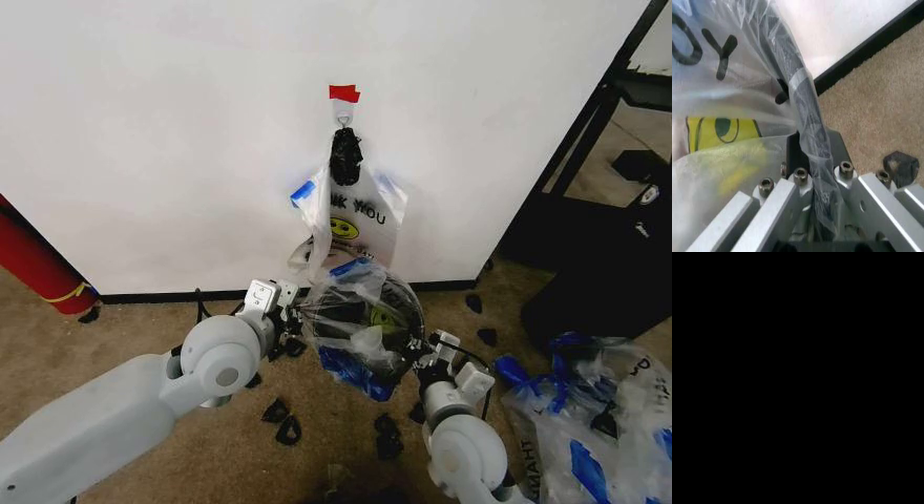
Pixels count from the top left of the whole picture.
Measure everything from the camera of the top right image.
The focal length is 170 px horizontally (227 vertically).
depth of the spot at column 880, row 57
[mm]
Approximately 482mm

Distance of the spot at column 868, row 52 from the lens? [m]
Approximately 0.482m

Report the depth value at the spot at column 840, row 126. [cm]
Approximately 45.9cm

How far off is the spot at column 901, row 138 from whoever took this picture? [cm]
Approximately 38.4cm

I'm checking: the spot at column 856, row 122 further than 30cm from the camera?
Yep

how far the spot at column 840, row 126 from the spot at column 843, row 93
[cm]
Approximately 7.9cm

